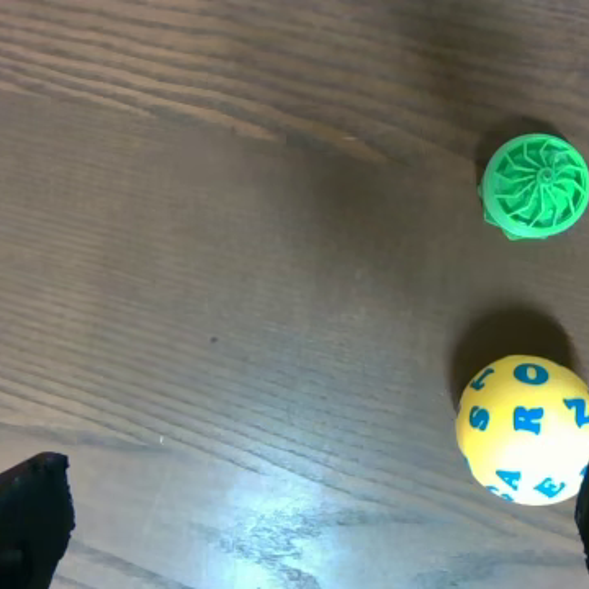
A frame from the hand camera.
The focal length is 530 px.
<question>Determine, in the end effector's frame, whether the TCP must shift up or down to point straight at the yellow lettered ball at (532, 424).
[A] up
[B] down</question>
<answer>B</answer>
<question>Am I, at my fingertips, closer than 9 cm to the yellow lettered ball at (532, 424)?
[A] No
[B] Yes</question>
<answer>A</answer>
